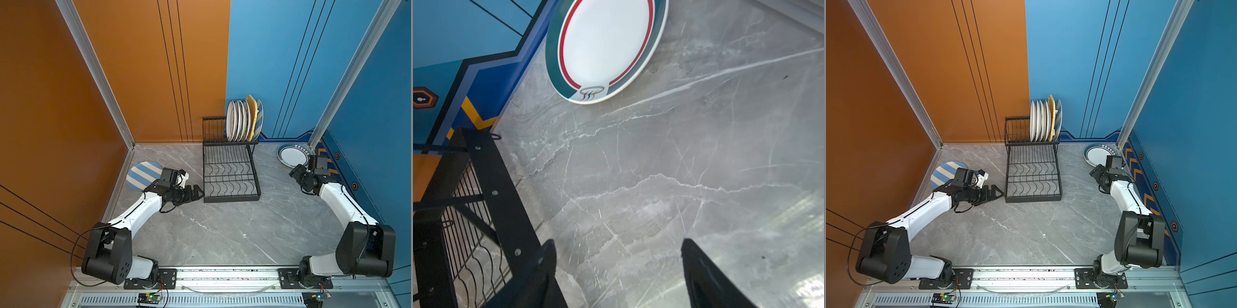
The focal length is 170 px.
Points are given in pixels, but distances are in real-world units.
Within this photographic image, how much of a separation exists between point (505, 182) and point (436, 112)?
211 mm

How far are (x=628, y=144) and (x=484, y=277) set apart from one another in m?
0.411

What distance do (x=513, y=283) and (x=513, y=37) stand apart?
0.402 metres

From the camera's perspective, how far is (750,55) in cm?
17.3

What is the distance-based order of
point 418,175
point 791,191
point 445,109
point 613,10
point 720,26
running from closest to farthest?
point 791,191, point 720,26, point 613,10, point 445,109, point 418,175

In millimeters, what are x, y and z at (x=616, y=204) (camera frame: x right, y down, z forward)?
(-3, 63, 233)

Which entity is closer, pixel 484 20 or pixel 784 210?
pixel 784 210

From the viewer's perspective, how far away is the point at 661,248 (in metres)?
0.201

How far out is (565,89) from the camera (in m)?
0.264

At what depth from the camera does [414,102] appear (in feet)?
1.023

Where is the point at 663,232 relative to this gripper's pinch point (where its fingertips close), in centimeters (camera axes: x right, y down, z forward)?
(5.1, 3.5, 10.5)

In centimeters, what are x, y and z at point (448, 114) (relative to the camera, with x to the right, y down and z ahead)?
(-35.1, -7.7, 35.6)

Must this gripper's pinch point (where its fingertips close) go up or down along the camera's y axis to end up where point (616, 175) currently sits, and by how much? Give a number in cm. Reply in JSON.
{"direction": "up", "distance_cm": 2.2}

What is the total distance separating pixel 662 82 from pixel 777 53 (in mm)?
111

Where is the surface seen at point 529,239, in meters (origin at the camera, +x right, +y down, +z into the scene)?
(-0.131, 0.117, 0.257)

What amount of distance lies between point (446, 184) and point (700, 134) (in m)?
0.519

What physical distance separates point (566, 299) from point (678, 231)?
198 millimetres

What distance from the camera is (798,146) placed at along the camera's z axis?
15.2cm

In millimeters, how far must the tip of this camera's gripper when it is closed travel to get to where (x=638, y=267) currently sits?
143

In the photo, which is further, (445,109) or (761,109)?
(445,109)

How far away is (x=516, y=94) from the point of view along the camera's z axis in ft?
1.173

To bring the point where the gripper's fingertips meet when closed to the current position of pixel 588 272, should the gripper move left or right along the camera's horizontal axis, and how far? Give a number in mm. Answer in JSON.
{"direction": "left", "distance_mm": 44}

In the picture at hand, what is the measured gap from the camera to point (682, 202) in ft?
0.636

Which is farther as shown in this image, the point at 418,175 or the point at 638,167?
the point at 418,175

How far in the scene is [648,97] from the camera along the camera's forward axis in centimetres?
22.1

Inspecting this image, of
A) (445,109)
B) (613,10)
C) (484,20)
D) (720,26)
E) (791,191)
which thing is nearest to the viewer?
(791,191)

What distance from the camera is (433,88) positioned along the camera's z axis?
31.4cm
